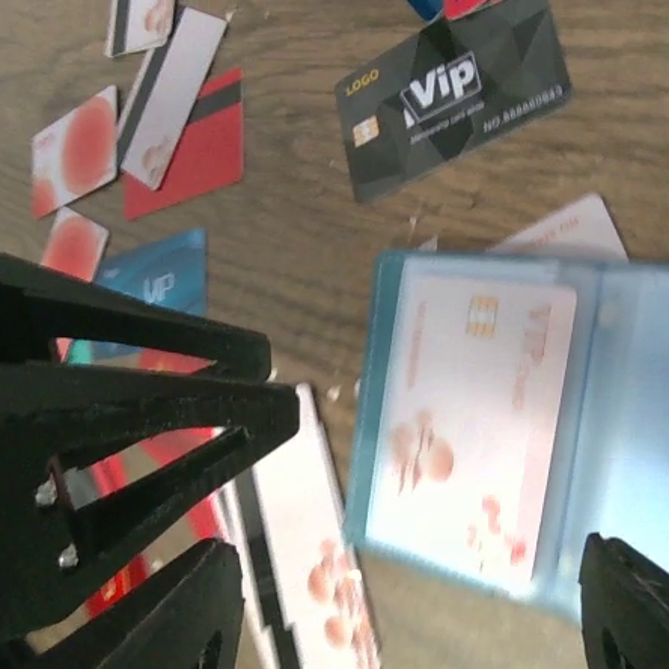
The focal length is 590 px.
Give the straight-line distance between the white VIP card at pixel x=479, y=350 and the tool tip.
9.2 centimeters
Give the straight-line distance between the dark VIP card at pixel x=472, y=79 and the tool tip.
17.0 centimeters
